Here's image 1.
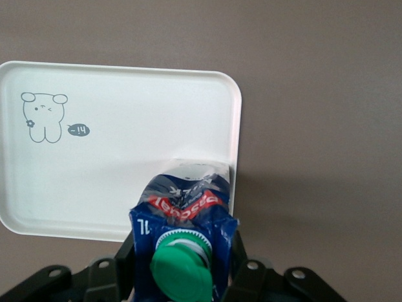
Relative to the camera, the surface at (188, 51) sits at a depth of 11.9 inches.
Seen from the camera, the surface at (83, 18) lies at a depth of 11.9 inches.
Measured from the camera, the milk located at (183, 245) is 4.8 inches away.
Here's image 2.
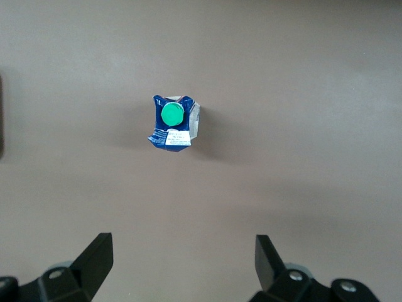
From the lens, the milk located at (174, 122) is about 13.6 inches away.
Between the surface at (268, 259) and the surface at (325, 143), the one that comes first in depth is the surface at (268, 259).
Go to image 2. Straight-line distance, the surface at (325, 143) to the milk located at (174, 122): 14.7 inches.
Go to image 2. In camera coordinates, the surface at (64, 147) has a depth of 21.9 inches.
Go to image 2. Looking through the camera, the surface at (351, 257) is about 23.0 inches away.
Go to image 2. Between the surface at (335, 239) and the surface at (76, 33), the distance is 29.6 inches.
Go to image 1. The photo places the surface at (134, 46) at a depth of 11.9 inches.
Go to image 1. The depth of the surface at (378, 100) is 11.9 inches.
